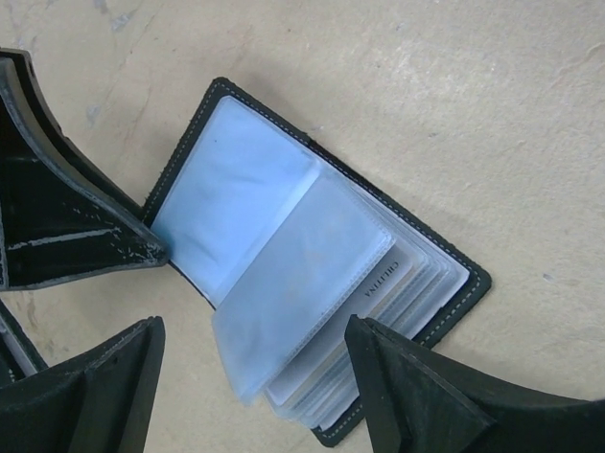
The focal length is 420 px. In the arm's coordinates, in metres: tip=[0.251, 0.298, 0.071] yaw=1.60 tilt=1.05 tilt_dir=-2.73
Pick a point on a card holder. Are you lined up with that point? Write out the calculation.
Card holder: at (217, 232)
Spot straight below the gripper: (293, 334)
Error right in the picture ≈ -0.051 m
Error up in the picture ≈ 0.050 m
Picture right, in the arm's axes = (cos(yaw), sin(yaw)) = (cos(1.60), sin(1.60)) = (-0.029, 1.000)
Picture up, in the arm's axes = (-sin(yaw), cos(yaw)) = (-1.000, -0.029)
Move = error right × picture right + error up × picture up = -0.051 × (-0.029, 1.000) + 0.050 × (-1.000, -0.029) = (-0.049, -0.052) m
New position = tip + move = (0.251, 0.298) + (-0.049, -0.052) = (0.202, 0.246) m
Length of the move = √((-0.049)² + (-0.052)²) = 0.071 m
Lined up (within 0.02 m)? 0.071 ≥ 0.02, so no
